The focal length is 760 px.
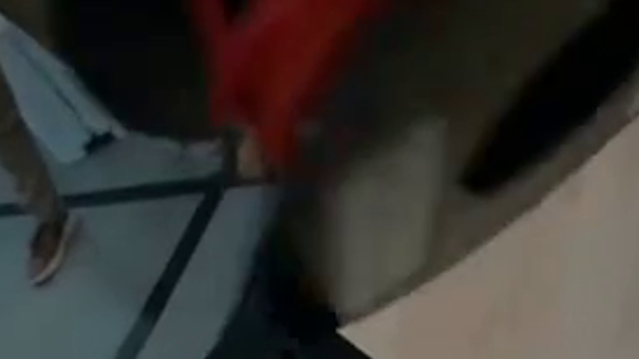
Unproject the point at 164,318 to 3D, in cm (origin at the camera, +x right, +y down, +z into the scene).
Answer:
(-36.7, 32.7, 174.1)

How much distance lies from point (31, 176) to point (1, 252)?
0.430 meters

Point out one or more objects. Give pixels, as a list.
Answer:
- pale flange (346, 266)
- small black spool (413, 47)

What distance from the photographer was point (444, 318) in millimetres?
419

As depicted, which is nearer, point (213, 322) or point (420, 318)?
point (420, 318)

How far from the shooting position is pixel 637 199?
1.387ft

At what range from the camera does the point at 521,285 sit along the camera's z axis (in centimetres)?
41.3

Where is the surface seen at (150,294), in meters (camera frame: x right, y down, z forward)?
(-0.422, 0.287, 1.833)

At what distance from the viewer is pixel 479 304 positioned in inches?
16.37

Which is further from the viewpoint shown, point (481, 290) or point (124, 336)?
point (124, 336)

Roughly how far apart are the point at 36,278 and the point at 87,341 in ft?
1.234

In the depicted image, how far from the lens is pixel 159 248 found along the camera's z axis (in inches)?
77.33

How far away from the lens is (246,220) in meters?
1.881

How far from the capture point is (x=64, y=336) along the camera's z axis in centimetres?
185.9

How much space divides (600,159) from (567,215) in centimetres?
4.4

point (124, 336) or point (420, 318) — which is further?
point (124, 336)

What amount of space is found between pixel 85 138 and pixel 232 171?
74.9 cm

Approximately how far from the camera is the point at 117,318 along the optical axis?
1.819 meters
